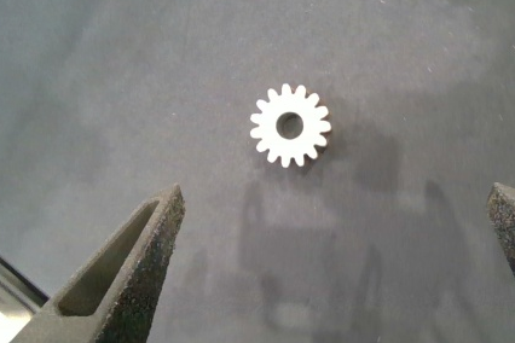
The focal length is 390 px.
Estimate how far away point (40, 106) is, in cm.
25.2
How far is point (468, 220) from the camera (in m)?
0.223
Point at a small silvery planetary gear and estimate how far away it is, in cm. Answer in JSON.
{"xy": [291, 128], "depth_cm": 21.1}
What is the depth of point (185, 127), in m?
0.239
